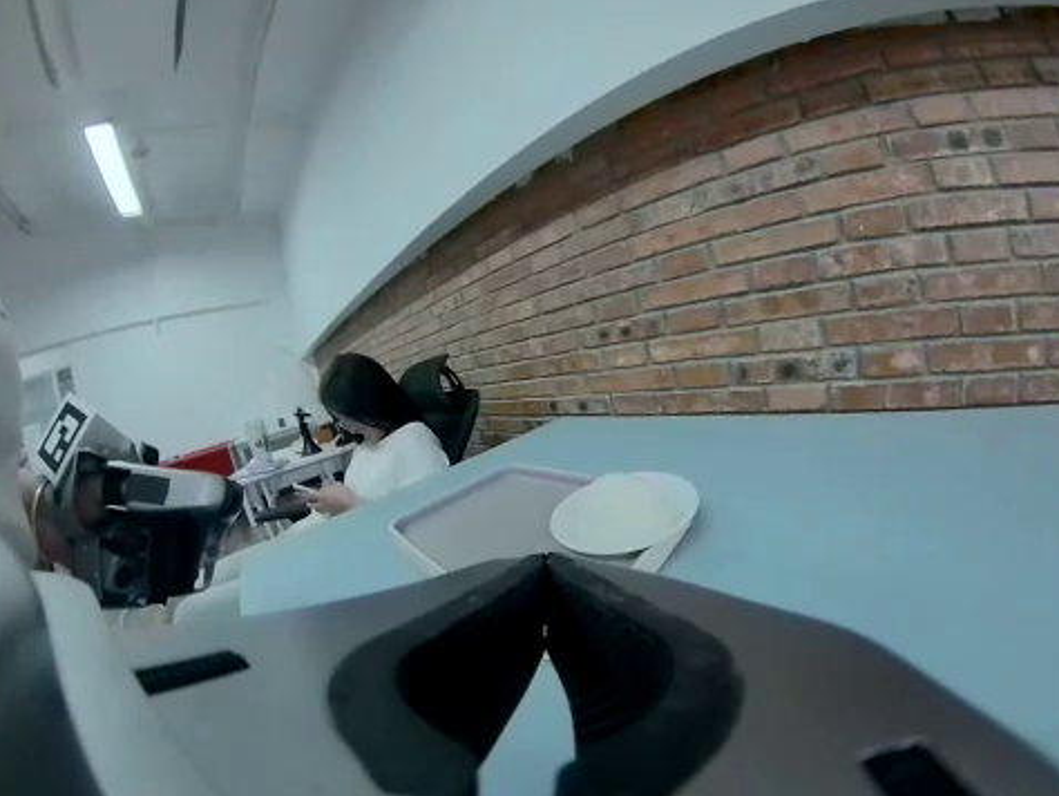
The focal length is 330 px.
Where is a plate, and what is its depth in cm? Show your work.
Position in the image: (619, 522)
Edge pixels: (549, 521), (698, 506)
Apparent span = √((698 - 549)² + (521 - 506)²) = 150 px
Actual span ≈ 16.2 cm
Depth = focal length × actual span / apparent span = 330 × 16.2 / 150 = 35.6 cm
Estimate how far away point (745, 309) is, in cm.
59.9
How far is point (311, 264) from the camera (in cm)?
208.1
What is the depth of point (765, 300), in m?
0.569
